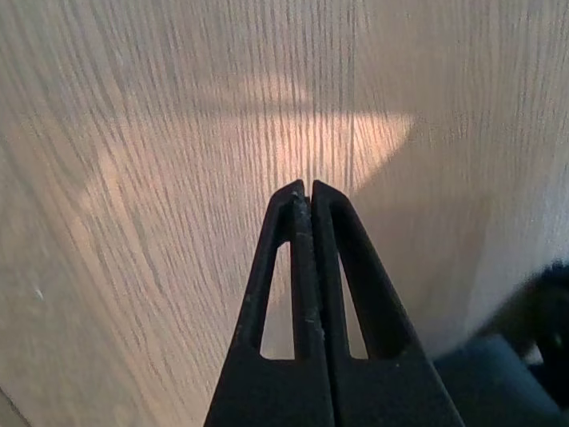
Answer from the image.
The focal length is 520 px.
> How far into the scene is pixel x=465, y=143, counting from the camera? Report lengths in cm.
43.1
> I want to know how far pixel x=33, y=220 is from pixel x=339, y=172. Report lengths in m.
0.247
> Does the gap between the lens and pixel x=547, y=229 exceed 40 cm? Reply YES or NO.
YES.
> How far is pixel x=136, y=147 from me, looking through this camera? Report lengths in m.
0.381
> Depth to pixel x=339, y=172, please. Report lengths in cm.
42.9
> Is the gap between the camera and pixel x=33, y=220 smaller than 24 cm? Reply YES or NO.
NO.
